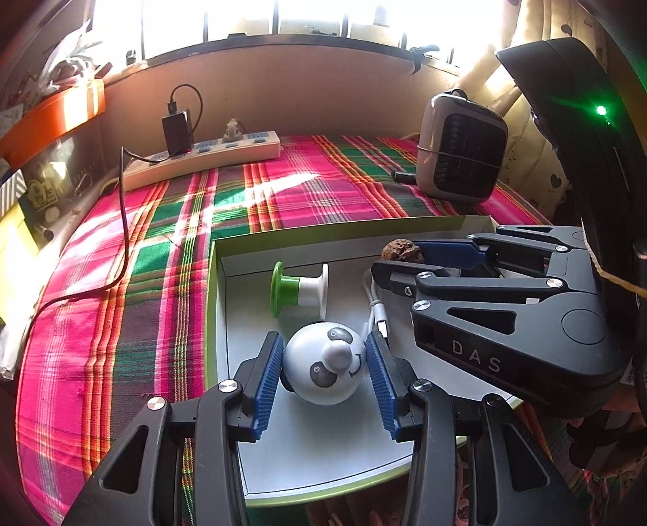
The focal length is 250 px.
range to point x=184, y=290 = 16.3 centimetres.
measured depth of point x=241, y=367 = 9.0 centimetres.
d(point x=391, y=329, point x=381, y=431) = 6.5 centimetres.
